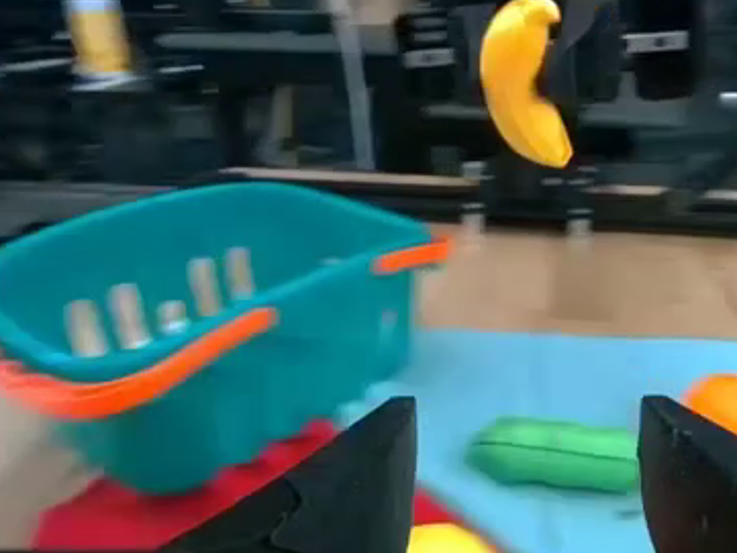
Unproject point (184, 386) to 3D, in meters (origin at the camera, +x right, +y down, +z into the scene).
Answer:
(-0.076, 0.047, 0.289)

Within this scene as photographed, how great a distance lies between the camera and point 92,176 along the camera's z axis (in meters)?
3.898

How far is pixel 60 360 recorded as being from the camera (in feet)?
0.908

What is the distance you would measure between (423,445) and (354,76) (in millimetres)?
745

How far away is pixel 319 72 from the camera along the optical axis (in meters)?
1.032

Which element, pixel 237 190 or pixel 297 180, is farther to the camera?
pixel 297 180

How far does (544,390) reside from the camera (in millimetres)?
388

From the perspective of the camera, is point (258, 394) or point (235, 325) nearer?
point (235, 325)

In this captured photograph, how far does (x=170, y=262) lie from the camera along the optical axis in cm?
43.3

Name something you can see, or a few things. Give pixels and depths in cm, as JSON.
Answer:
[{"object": "cucumber", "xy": [556, 449], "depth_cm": 30.4}]

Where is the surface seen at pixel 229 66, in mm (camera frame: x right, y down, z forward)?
(-208, -322, 1079)

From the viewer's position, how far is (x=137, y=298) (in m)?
0.424

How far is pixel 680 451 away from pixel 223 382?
0.246 meters

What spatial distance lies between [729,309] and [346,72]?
0.694m

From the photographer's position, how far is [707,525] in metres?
0.073

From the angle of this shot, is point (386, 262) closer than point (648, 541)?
No

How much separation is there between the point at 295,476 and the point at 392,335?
0.311m

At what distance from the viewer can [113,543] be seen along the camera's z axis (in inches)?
11.47
